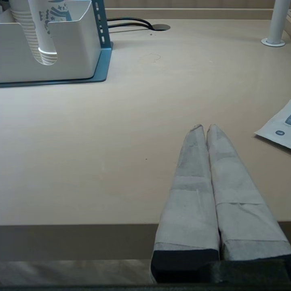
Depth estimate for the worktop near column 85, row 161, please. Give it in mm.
~352 mm

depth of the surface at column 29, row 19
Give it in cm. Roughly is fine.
~48 cm

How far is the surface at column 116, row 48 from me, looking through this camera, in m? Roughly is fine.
~0.63 m

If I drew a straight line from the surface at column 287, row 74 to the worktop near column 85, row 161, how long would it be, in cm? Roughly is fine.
~41 cm

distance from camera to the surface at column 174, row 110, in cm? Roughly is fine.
~42 cm

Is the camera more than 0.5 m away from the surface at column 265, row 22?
yes

